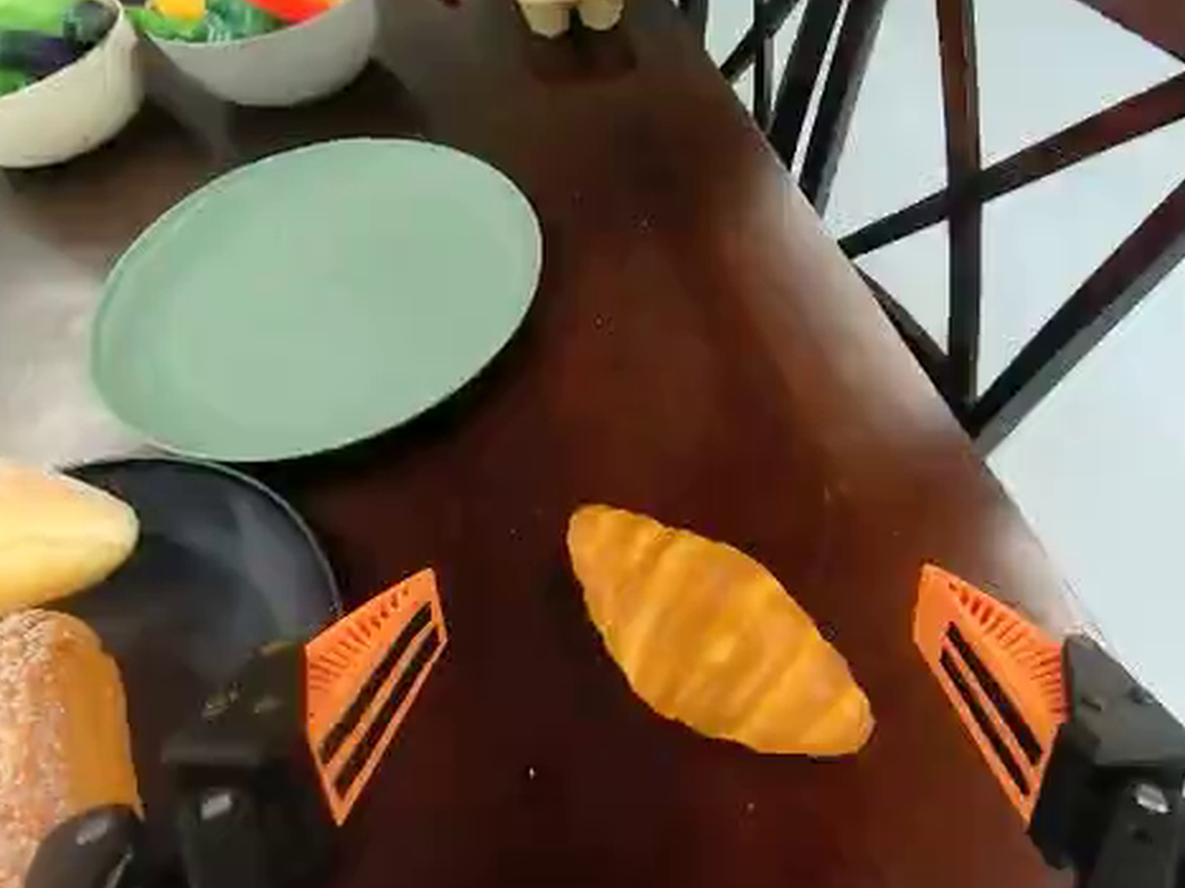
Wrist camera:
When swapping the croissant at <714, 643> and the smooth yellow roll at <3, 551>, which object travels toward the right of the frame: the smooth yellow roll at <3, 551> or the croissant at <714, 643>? The smooth yellow roll
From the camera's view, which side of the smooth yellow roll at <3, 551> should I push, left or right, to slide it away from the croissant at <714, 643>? Right
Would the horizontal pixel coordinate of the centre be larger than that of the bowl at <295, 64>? Yes
